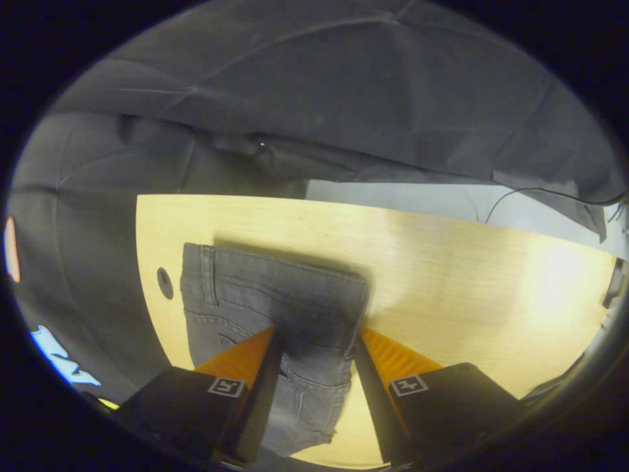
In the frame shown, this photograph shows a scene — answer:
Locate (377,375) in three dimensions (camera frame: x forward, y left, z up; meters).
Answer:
(0.071, -0.027, -0.070)

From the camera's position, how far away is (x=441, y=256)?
0.311ft

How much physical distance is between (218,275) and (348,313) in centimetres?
9.8

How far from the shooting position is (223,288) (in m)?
0.14

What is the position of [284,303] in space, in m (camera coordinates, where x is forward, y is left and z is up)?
(0.121, 0.018, -0.047)

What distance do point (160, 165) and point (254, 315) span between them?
1.621 ft

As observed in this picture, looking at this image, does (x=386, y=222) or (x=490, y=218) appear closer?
(x=386, y=222)

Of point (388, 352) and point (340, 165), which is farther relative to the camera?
point (340, 165)

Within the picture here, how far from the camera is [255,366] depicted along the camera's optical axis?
0.264 feet

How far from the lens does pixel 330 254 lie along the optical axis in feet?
0.41

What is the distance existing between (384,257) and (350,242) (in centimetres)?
2.2

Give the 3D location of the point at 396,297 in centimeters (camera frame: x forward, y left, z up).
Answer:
(11.0, -4.7, -4.0)

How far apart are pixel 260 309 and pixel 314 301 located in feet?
0.14

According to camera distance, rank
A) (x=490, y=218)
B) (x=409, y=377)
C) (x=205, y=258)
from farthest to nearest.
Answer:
1. (x=490, y=218)
2. (x=205, y=258)
3. (x=409, y=377)

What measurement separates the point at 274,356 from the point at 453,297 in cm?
10.8

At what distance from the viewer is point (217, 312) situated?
149 millimetres

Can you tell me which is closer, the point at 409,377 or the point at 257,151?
the point at 409,377

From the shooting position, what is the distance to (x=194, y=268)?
0.15 m

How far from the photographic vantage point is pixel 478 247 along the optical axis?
0.09 metres

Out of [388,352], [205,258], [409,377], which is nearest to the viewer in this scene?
[409,377]

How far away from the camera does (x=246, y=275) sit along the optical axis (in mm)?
132

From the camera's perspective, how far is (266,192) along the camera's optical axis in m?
0.75

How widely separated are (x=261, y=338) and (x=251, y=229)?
0.287ft
